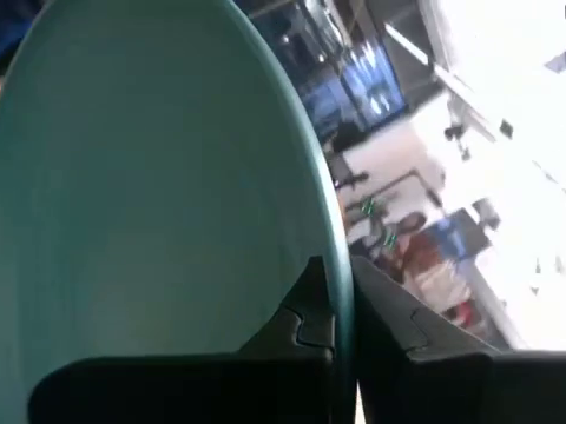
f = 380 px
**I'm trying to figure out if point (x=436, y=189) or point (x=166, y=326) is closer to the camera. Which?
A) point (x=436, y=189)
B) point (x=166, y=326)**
B)

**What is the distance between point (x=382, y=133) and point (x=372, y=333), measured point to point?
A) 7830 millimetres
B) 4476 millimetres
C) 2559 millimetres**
B)

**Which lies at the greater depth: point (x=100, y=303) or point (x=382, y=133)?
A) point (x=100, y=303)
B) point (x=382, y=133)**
B)

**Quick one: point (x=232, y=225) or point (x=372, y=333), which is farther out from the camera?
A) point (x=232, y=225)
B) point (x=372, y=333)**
A)

